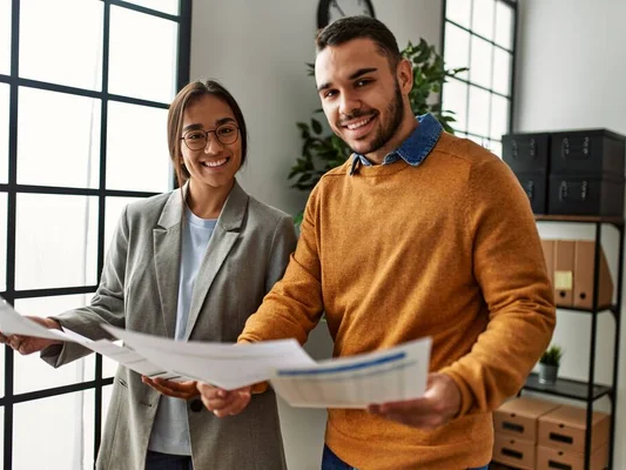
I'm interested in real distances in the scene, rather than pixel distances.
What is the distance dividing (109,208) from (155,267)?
0.63 m

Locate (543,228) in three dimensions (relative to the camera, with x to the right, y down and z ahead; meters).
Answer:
(1.45, -0.04, 3.87)

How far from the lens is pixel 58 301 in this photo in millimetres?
1833

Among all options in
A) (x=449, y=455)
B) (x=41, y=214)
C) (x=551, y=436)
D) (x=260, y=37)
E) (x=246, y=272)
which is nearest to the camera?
(x=449, y=455)

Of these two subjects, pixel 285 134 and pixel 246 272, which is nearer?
pixel 246 272

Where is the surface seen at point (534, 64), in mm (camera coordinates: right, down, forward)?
(1447, -1115, 4015)

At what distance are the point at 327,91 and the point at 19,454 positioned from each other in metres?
1.39

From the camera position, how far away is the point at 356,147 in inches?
46.4

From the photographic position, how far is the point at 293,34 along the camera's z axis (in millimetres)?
2415

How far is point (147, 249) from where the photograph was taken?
144cm

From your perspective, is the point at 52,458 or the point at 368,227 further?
the point at 52,458

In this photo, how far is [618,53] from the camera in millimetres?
3602

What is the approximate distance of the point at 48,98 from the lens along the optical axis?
1761 mm

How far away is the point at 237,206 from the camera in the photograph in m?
1.44

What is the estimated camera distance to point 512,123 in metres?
4.12

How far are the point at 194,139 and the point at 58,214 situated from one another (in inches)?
25.8

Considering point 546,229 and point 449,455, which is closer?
point 449,455

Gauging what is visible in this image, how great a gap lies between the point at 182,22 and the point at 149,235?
3.02 feet

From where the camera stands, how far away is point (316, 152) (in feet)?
7.96

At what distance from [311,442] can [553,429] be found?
144cm

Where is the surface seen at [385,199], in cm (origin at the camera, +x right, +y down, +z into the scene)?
(14, -7, 114)

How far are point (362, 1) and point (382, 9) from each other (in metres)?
0.16

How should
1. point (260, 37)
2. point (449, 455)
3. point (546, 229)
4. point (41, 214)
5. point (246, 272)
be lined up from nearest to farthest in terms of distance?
point (449, 455) → point (246, 272) → point (41, 214) → point (260, 37) → point (546, 229)
